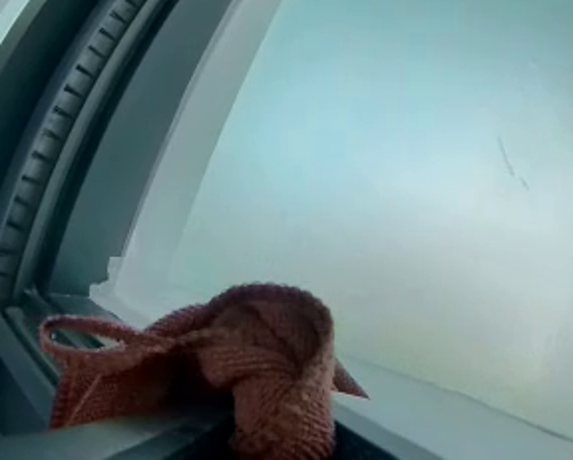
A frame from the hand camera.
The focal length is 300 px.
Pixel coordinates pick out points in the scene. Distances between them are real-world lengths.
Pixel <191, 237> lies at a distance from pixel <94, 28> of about 0.150 meters.
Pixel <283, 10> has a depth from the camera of 0.214 meters.
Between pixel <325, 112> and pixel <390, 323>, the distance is 0.128 meters.
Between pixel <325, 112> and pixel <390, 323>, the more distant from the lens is pixel <325, 112>.
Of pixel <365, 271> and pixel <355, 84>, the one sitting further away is pixel <355, 84>.
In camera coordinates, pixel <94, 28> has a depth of 0.151 meters.
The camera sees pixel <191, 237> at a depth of 0.191 meters.
